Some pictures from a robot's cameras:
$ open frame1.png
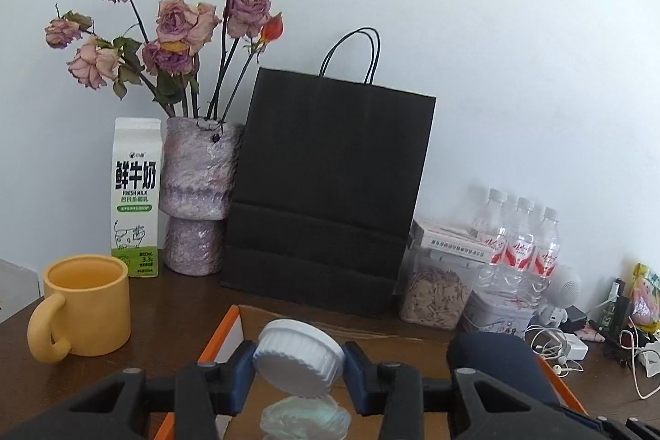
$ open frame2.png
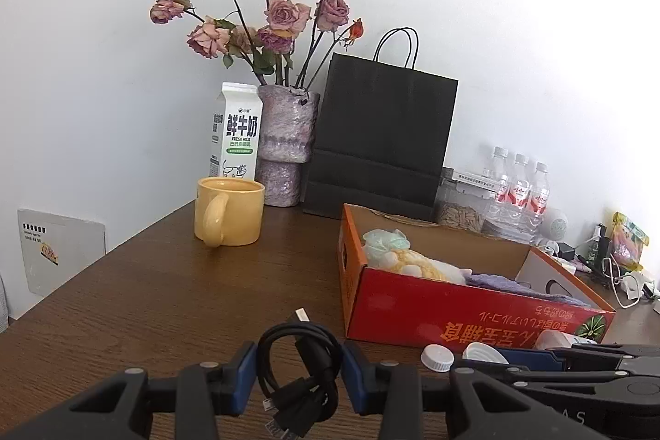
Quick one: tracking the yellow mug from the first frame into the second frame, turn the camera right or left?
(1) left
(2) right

2

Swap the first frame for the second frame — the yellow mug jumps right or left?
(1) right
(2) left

1

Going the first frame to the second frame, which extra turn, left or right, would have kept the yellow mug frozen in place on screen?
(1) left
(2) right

2

